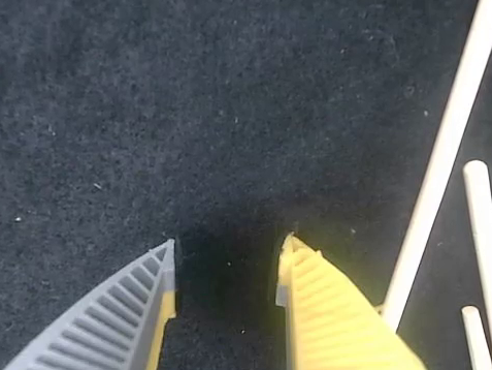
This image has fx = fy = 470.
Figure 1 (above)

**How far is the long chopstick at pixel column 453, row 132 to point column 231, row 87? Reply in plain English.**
About 5.8 cm.

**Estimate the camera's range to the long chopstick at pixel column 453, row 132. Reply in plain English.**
Close to 12.4 cm.

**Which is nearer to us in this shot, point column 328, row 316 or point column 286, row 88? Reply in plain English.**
Should be point column 328, row 316.

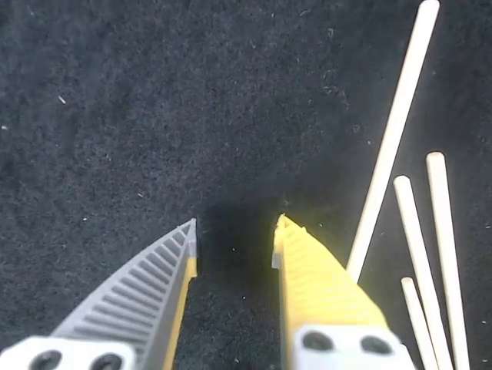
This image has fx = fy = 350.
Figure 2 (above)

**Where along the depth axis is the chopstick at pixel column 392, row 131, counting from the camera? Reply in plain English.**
About 12.7 cm from the camera.

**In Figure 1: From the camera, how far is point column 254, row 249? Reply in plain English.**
It's about 13.2 cm away.

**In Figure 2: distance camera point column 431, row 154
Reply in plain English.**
Somewhere near 13.1 cm.

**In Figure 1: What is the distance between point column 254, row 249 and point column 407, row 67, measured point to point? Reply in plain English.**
About 6.2 cm apart.

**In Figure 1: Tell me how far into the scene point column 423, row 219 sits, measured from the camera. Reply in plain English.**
I'd estimate 13.0 cm.

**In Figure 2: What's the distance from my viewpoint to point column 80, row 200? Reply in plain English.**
Depth: 13.2 cm.

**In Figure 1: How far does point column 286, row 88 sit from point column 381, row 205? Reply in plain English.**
Best guess: 4.2 cm.

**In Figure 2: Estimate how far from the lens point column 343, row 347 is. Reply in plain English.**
The depth is 7.4 cm.

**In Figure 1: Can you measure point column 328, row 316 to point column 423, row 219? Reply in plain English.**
Roughly 4.9 cm in a straight line.

